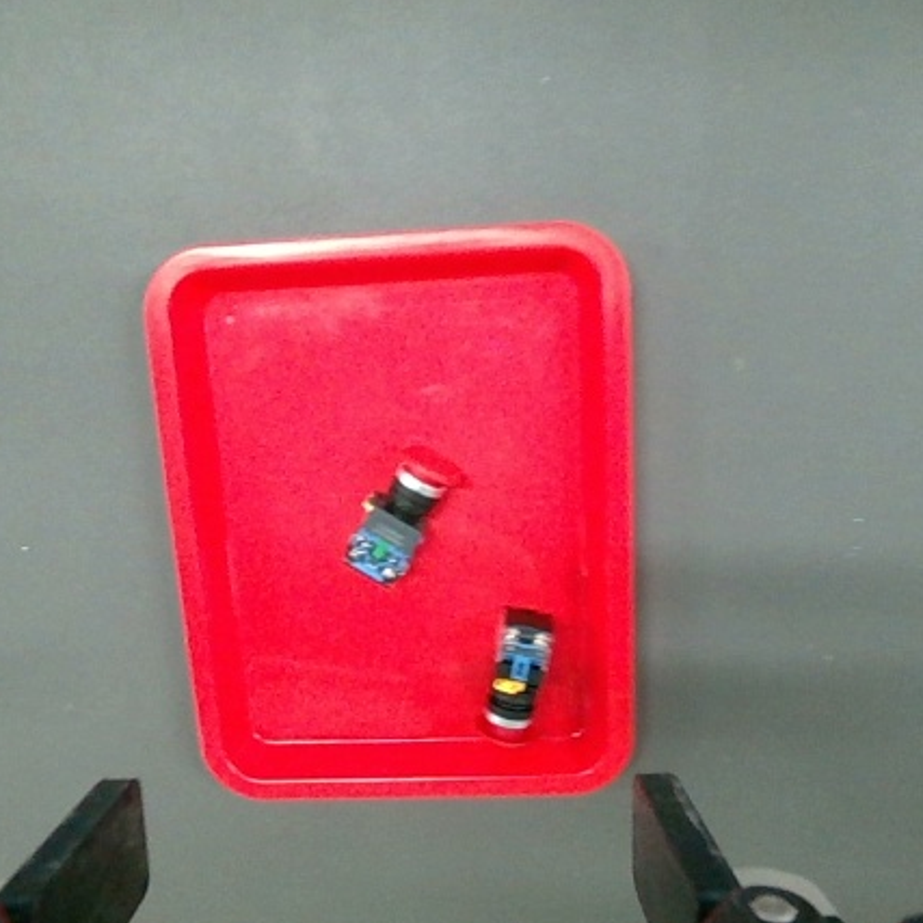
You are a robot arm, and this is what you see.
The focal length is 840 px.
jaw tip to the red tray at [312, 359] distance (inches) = 14
